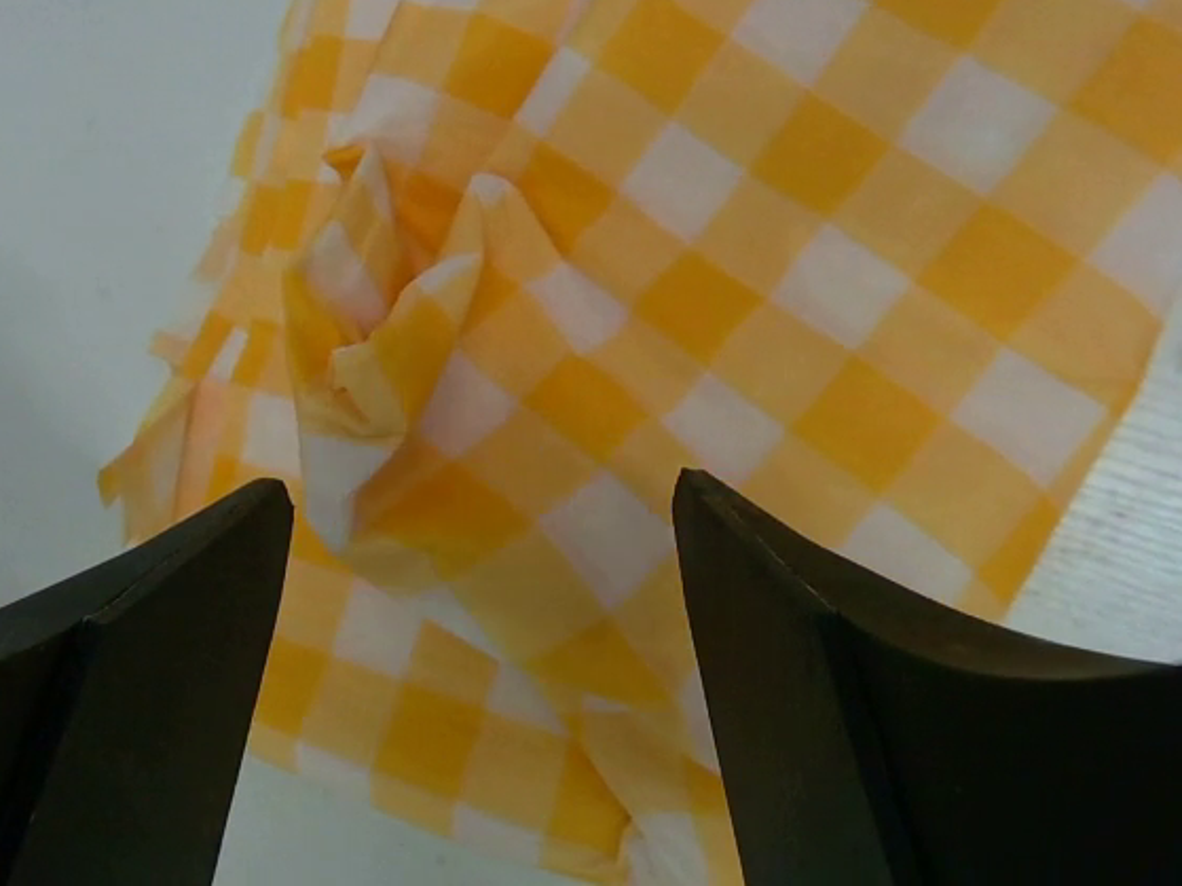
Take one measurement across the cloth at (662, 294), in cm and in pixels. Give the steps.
Physical size ≈ 28.4 cm
Endpoints: (246, 128), (1087, 463)
Size in pixels = √((1087 - 246)² + (463 - 128)²) = 905 px
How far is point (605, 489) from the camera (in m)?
0.191
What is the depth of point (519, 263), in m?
0.230
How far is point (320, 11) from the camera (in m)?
0.286
